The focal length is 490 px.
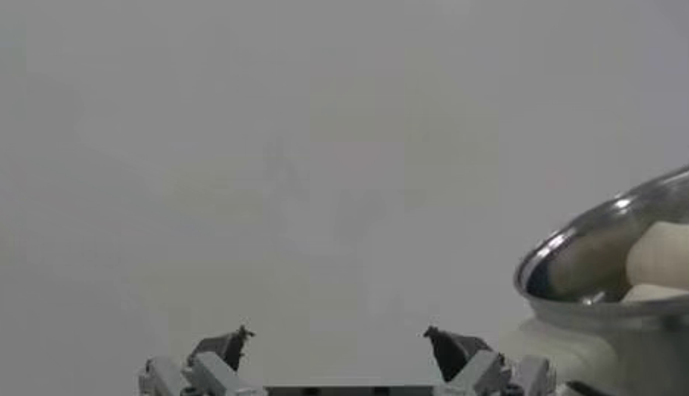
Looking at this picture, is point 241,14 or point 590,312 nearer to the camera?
point 590,312

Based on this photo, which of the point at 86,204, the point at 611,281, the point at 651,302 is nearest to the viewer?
the point at 651,302

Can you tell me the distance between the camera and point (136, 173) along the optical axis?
598 millimetres

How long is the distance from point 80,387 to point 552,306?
1.893 feet

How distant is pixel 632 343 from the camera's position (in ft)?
0.905

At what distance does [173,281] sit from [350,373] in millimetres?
261

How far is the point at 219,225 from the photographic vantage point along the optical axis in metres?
0.610

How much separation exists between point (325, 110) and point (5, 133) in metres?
0.401

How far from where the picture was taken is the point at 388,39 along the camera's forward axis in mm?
629

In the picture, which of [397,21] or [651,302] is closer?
[651,302]

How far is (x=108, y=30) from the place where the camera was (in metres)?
0.591

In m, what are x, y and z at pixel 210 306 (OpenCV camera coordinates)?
(-0.174, 0.140, 0.611)

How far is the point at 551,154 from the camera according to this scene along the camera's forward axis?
65.3cm

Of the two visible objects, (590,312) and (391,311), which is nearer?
(590,312)

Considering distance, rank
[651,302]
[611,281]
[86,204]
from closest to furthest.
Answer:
[651,302], [611,281], [86,204]

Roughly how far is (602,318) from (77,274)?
1.895 feet

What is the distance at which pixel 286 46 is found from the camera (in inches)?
24.24

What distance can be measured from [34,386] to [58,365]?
41 mm

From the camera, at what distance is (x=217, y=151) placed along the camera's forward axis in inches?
23.96

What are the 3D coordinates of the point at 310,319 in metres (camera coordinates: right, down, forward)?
(-0.045, 0.159, 0.626)

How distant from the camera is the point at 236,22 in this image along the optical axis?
60.8cm

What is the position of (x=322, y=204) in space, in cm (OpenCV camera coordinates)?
(-3.0, 0.9, 62.4)

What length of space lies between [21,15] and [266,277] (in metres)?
0.441
